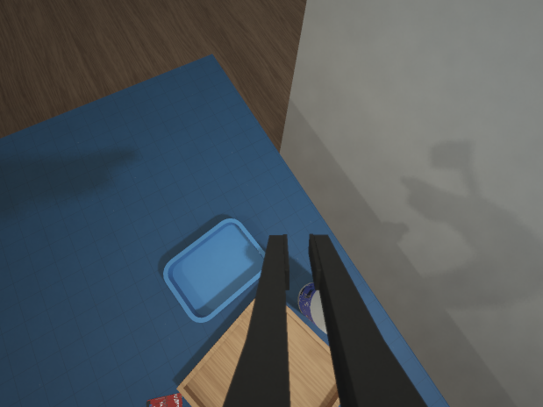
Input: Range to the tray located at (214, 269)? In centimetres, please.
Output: 43.5 centimetres
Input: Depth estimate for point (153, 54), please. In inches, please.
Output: 67.3 inches
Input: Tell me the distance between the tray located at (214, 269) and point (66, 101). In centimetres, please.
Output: 185.5 centimetres
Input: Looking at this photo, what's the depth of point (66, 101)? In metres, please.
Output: 1.561 metres
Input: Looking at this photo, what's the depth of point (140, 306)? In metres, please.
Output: 0.414 metres
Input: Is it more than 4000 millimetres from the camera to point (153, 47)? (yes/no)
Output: no
